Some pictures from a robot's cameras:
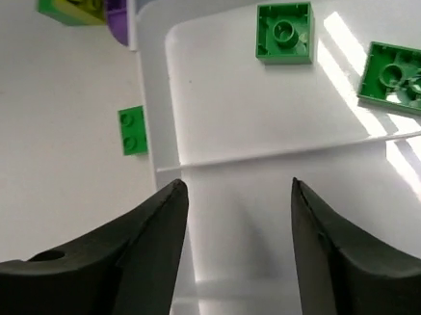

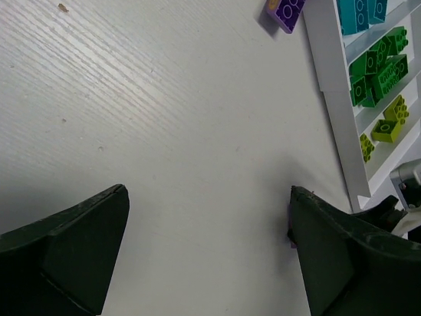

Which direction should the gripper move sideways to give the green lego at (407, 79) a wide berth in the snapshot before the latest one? Left.
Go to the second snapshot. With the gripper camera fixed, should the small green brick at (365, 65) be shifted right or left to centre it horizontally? Left.
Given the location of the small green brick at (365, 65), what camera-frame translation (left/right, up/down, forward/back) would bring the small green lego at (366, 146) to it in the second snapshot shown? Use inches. Left by 0.8 inches / up by 4.2 inches / back by 1.6 inches.
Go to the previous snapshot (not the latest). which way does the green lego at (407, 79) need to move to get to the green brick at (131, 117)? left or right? Left.
